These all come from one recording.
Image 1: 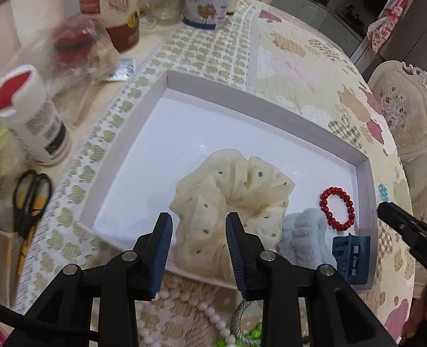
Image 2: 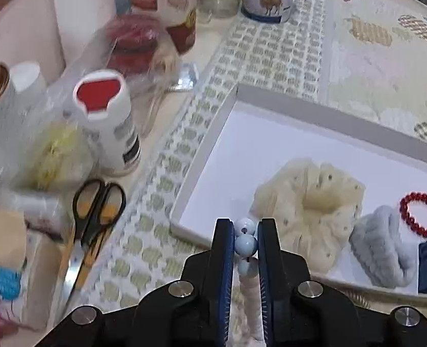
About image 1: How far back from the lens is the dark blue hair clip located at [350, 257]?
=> ~18 cm
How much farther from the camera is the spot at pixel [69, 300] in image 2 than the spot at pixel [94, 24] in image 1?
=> 9 cm
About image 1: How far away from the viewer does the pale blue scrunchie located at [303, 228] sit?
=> ~16 cm
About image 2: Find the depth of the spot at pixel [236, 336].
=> ~26 cm
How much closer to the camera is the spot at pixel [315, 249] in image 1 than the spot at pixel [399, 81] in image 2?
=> 32 cm
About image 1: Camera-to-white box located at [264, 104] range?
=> ~24 cm
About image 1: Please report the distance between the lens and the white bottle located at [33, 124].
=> ~12 cm
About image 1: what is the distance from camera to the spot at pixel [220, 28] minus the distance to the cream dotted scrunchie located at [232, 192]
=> ~20 cm
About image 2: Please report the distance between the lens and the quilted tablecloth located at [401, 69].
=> ~49 cm
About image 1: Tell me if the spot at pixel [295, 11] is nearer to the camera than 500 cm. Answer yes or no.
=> yes
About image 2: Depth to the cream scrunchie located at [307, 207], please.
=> ~30 cm
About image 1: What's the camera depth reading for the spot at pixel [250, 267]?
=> ~8 cm
